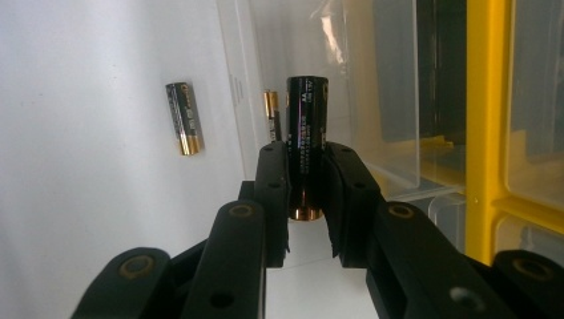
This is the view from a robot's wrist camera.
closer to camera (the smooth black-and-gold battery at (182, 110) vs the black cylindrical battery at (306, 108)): black cylindrical battery
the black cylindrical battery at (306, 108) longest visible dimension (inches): 2.0
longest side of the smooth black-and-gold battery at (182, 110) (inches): 1.9
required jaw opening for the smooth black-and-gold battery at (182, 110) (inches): 0.6
